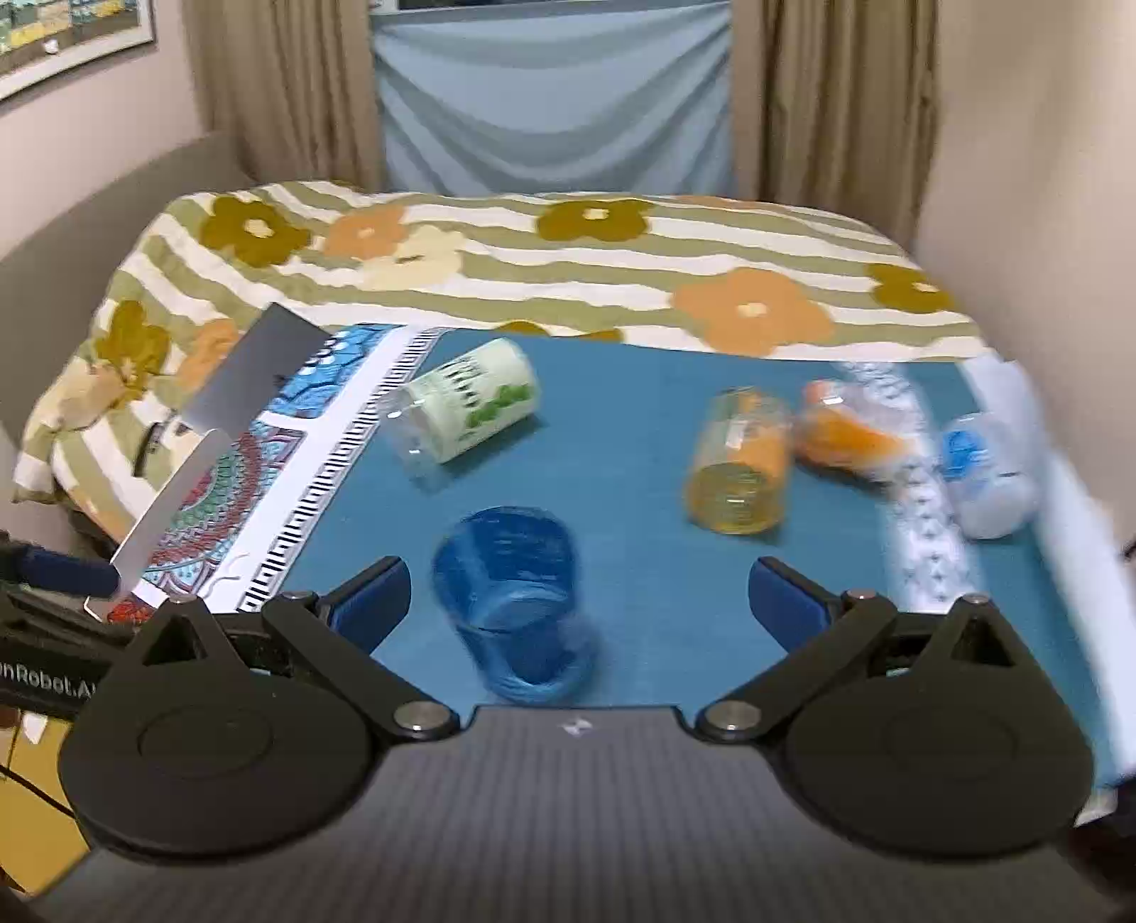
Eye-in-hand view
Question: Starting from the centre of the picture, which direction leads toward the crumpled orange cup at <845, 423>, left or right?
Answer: right

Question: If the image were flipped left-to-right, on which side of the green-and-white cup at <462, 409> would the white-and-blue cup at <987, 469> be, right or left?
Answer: left

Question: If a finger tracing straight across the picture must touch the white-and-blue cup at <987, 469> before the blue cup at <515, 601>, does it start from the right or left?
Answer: right

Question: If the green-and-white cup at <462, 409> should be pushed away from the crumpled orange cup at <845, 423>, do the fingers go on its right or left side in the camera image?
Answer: right

